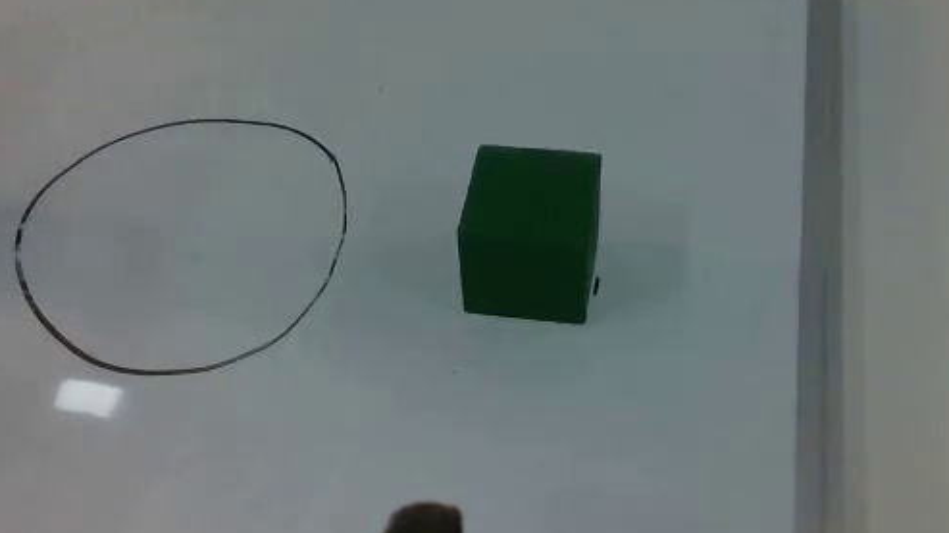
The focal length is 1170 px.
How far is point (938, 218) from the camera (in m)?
0.494
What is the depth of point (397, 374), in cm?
45.2
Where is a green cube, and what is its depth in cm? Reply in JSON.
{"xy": [530, 233], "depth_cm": 42.6}
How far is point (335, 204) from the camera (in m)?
0.514
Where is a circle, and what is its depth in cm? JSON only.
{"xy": [181, 245], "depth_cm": 50.3}
